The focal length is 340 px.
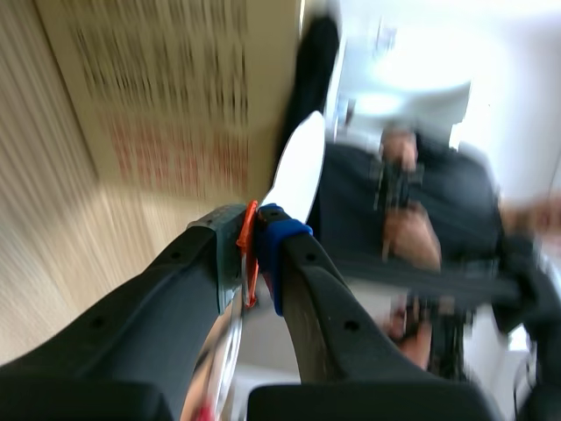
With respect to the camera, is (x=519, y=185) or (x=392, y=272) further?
(x=519, y=185)

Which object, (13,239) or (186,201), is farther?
(186,201)

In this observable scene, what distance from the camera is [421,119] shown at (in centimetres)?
268.9

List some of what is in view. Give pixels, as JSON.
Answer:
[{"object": "white paddle", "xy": [298, 166]}]

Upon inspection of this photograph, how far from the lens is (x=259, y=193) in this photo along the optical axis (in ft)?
0.534

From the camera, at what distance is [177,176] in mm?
170

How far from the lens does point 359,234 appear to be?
3.137 feet

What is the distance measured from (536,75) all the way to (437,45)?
685 mm

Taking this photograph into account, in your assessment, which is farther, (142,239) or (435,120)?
(435,120)

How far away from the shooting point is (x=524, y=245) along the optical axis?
2.809 feet

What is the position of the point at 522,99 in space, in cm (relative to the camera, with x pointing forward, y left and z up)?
(231.4, -162.0, 74.5)

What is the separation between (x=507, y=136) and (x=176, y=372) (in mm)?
2827

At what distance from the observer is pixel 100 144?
0.167 metres

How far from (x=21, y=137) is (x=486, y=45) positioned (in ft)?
9.325

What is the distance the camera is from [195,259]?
7.9 cm

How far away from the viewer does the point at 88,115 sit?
0.157m

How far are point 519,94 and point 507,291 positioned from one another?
6.980 feet

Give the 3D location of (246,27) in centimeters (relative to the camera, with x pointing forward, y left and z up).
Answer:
(11.7, 1.4, 6.2)
